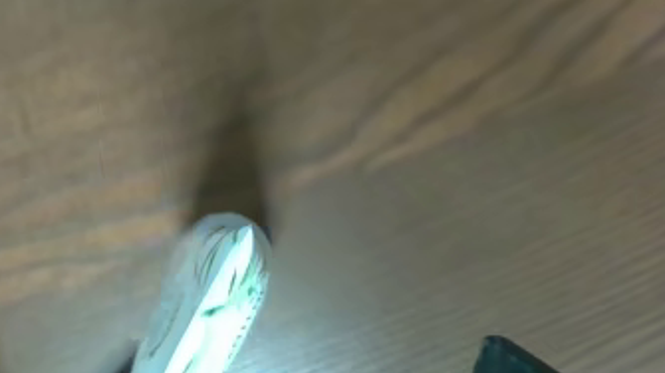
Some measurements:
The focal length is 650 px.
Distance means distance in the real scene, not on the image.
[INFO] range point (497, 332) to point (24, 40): 30.1 centimetres
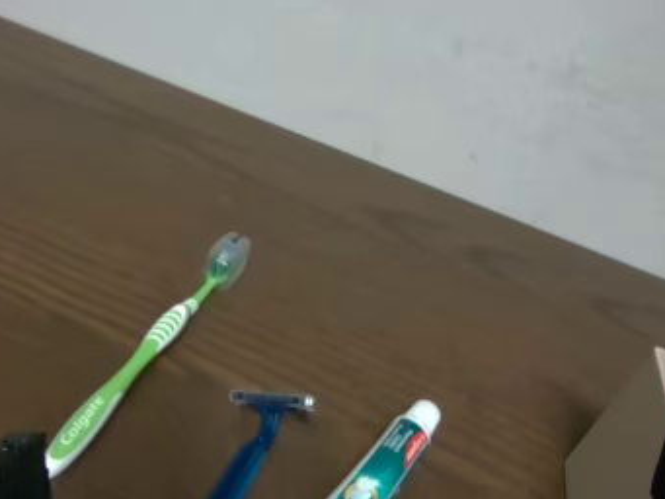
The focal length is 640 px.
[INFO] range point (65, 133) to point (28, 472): 45.1 centimetres
